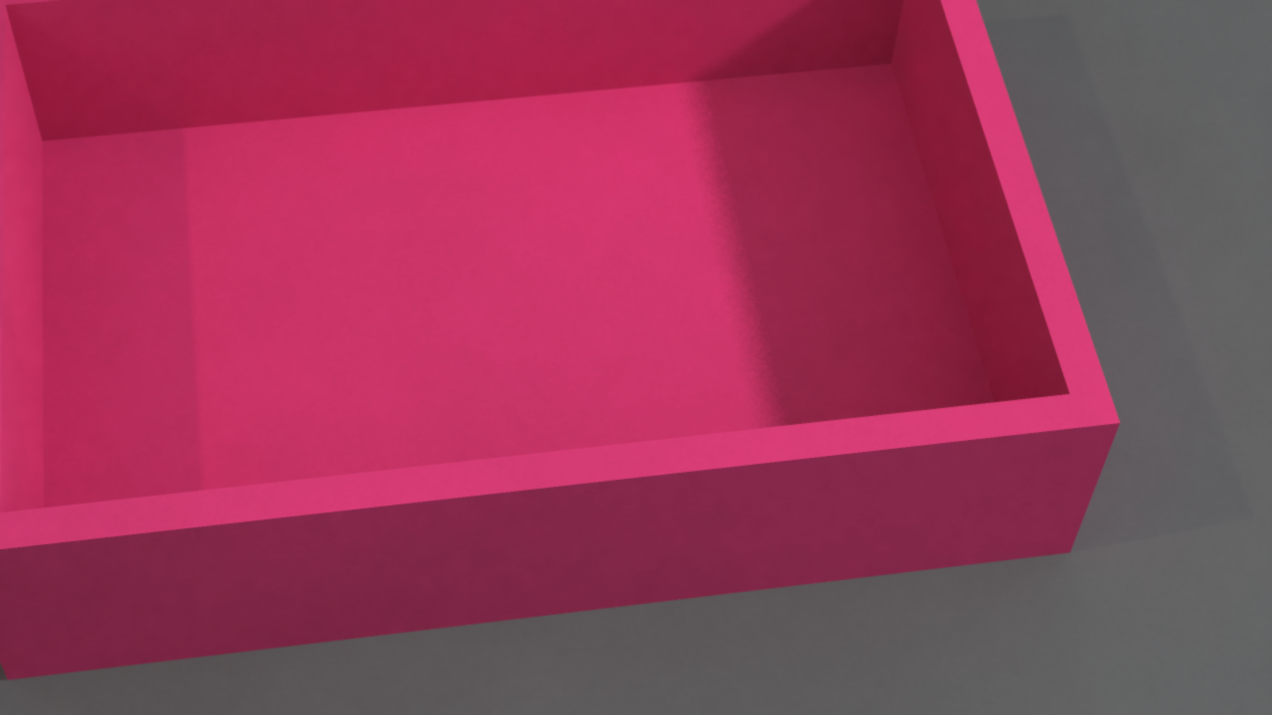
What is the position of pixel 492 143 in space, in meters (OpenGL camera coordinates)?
(-0.024, 0.036, -0.368)

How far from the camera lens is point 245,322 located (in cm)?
34.5

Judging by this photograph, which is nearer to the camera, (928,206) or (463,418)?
(463,418)

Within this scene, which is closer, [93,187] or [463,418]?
[463,418]

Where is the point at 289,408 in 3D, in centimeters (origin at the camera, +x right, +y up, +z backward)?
(-5.2, -0.8, -33.6)

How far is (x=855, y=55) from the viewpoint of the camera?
1.244ft

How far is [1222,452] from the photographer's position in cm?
34.2

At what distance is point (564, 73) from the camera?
0.372 metres

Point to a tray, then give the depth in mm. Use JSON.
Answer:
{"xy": [512, 309], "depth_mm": 349}

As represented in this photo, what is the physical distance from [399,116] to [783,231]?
0.221ft

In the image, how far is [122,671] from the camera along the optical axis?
313mm

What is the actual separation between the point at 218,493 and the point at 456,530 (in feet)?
0.105

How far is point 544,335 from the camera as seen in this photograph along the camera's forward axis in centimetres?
34.6

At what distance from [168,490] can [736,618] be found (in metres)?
0.086

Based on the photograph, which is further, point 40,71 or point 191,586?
point 40,71

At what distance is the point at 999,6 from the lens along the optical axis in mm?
396

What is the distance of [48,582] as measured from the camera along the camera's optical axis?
0.958 feet

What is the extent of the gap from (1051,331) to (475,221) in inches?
3.88
